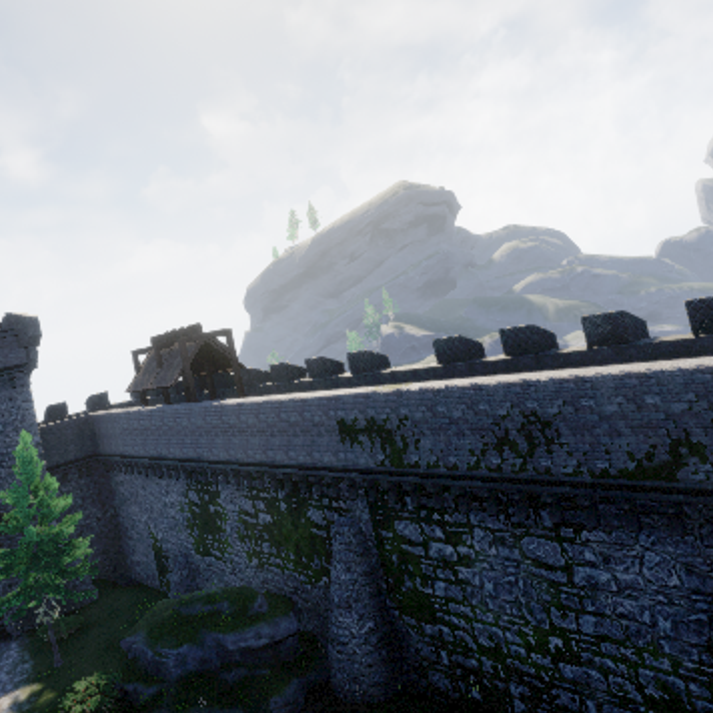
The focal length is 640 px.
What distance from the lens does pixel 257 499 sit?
2871 cm

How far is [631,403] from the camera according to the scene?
15111mm

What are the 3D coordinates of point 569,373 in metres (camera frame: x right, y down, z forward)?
(5.18, 0.35, 16.38)

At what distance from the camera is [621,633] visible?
17.3m

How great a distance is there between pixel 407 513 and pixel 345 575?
12.1 ft

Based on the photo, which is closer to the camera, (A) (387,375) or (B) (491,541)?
(B) (491,541)

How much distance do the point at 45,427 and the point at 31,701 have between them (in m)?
16.7

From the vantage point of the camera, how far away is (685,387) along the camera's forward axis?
14.2 metres

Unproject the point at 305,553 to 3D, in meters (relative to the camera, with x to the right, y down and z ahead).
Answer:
(-2.19, 7.84, 26.80)

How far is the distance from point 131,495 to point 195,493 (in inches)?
341

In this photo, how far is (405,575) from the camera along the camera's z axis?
2266 cm

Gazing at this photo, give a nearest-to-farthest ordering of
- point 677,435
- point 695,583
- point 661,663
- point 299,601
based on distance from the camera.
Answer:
point 677,435 → point 695,583 → point 661,663 → point 299,601

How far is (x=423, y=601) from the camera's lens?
2229cm

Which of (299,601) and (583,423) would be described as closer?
(583,423)

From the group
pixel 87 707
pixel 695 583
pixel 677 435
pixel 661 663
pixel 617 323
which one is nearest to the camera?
pixel 677 435

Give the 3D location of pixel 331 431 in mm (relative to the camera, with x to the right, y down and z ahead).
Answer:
(-984, 2584, 23158)

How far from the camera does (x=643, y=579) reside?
1649 cm

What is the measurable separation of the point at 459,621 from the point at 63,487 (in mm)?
28965

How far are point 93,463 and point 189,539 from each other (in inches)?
445

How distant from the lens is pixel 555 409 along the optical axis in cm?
1653

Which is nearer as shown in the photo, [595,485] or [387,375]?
[595,485]

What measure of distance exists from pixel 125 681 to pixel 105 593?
48.1 ft

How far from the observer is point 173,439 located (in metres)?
32.6
